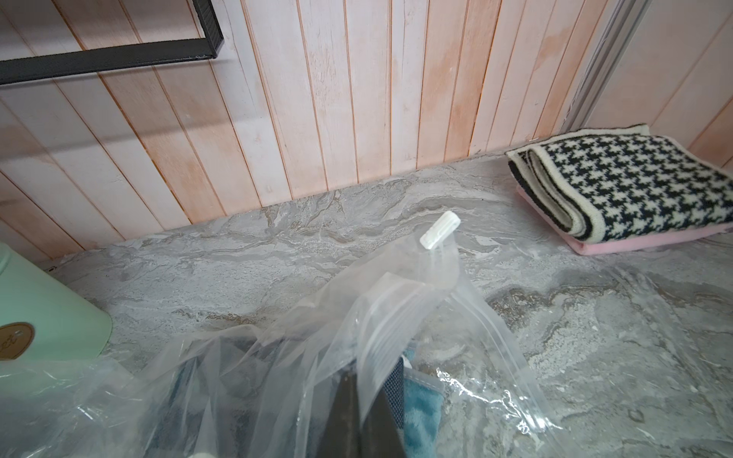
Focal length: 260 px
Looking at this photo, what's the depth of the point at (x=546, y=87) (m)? 0.555 m
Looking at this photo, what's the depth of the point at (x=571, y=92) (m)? 0.580 m
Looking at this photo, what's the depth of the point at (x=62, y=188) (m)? 0.399 m
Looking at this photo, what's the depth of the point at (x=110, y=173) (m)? 0.407 m
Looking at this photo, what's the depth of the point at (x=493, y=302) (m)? 0.330 m
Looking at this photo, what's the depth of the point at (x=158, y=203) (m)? 0.457 m
